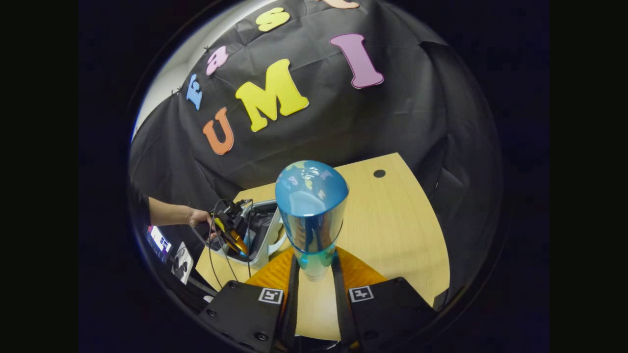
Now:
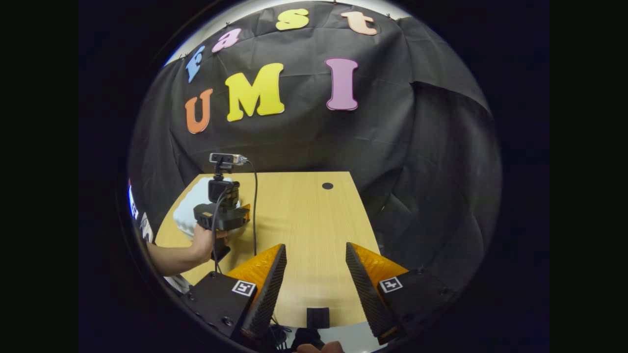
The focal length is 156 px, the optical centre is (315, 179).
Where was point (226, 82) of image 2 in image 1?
[237, 95]
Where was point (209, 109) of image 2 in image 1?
[230, 126]
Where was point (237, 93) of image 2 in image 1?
[252, 102]
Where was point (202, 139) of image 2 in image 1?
[232, 157]
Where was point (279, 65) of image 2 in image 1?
[285, 61]
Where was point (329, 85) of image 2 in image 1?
[346, 64]
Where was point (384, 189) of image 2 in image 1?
[435, 164]
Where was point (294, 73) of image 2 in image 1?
[303, 63]
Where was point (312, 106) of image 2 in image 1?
[337, 90]
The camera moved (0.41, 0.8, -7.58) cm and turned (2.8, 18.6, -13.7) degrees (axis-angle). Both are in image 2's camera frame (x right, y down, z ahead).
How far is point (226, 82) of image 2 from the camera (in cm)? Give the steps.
In image 1: (237, 95)
Lens distortion: too large to triangulate
Estimated depth ≈ 58.3 cm
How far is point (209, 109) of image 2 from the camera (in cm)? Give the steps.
In image 1: (230, 126)
Lens distortion: too large to triangulate
Estimated depth ≈ 67.9 cm
